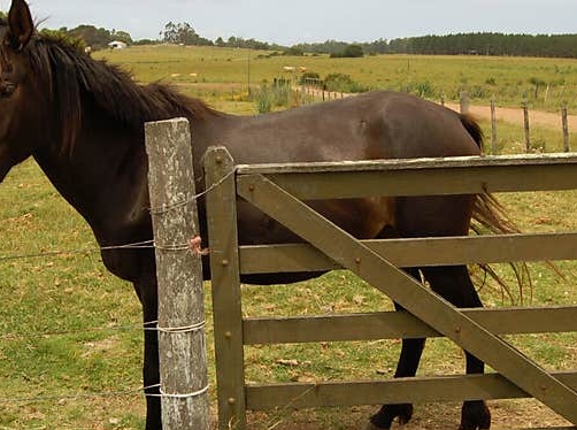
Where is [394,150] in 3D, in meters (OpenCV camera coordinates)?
(0.67, -0.41, 4.83)

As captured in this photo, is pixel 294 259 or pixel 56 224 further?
pixel 56 224

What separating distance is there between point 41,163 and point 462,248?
2372 millimetres

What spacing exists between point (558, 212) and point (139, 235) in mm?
9372

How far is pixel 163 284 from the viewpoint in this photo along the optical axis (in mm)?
3335

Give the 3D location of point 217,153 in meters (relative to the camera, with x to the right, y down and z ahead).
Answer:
(-0.33, -0.28, 3.37)

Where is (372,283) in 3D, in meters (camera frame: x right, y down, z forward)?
(0.40, 0.33, 3.51)

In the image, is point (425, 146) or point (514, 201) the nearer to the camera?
point (425, 146)

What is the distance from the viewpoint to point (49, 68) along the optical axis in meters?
3.92

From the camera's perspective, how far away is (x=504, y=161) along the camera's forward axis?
356cm

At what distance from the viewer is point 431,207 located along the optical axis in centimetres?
474

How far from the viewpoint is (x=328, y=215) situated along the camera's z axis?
4555mm

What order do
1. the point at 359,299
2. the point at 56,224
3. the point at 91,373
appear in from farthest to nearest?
the point at 56,224 → the point at 359,299 → the point at 91,373

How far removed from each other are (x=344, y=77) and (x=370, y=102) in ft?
156

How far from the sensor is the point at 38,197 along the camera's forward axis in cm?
1333

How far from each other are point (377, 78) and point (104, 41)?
54.6 metres

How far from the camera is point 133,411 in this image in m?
5.34

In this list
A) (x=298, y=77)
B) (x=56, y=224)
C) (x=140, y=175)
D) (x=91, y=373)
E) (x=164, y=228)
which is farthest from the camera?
(x=298, y=77)

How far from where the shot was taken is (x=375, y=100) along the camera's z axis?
504 centimetres

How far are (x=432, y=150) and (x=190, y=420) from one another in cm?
245

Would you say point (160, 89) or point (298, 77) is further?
point (298, 77)

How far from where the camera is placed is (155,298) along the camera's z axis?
4.17 m

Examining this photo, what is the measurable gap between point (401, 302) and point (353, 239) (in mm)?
403
